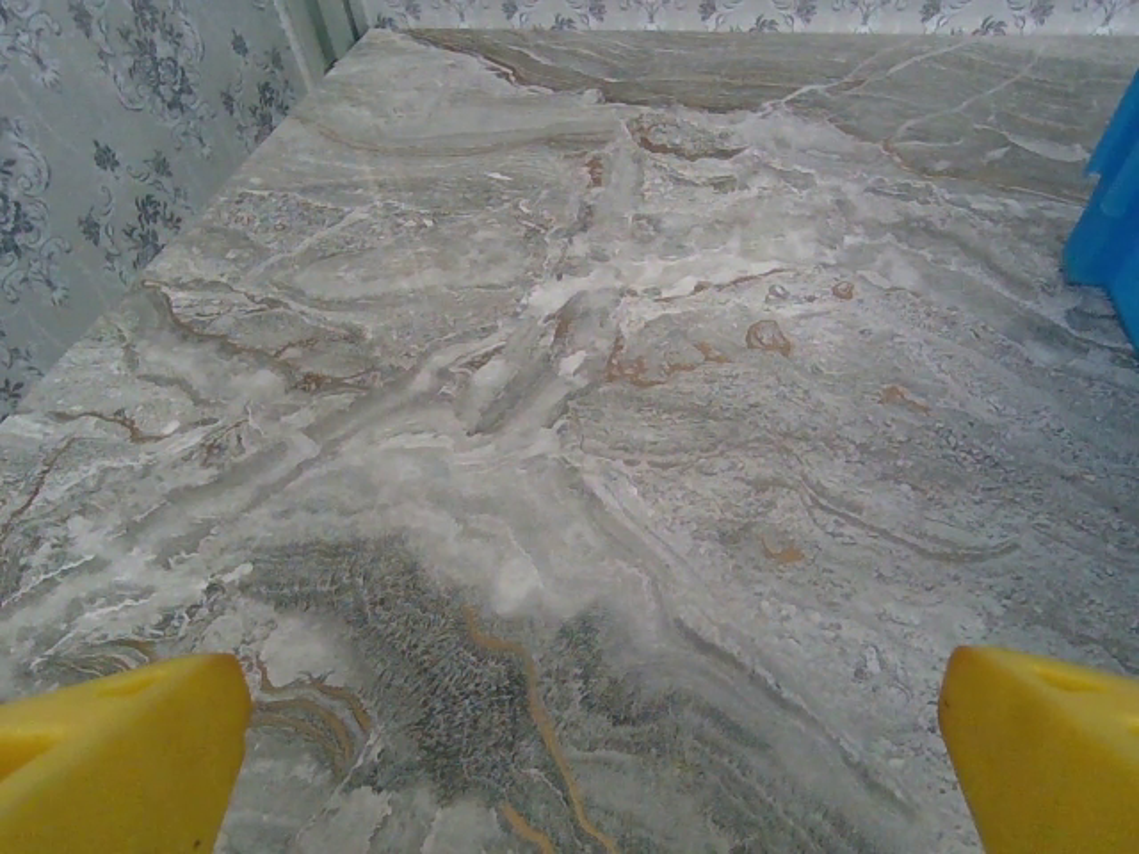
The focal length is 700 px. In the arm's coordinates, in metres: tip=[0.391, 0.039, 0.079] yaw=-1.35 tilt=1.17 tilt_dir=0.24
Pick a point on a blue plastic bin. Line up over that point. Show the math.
Blue plastic bin: pixel (1100, 253)
Spot straight below the gripper: (606, 805)
Error right in the image ~ 0.153 m
Error up in the image ~ 0.143 m
Image right, in the arm's axes = (cos(yaw), sin(yaw)) = (cos(-1.35), sin(-1.35)) = (0.219, -0.976)
Image up, in the arm's axes = (-sin(yaw), cos(yaw)) = (0.976, 0.219)
Move = error right * image right + error up * image up = 0.153 * (0.219, -0.976) + 0.143 * (0.976, 0.219) = (0.173, -0.118) m
Goal = tip + move = (0.391, 0.039) + (0.173, -0.118) = (0.564, -0.079) m
Distance to move = sqrt(0.173**2 + (-0.118)**2) = 0.209 m
Lined up to begin with (within 0.02 m)? 0.209 >= 0.02, so no
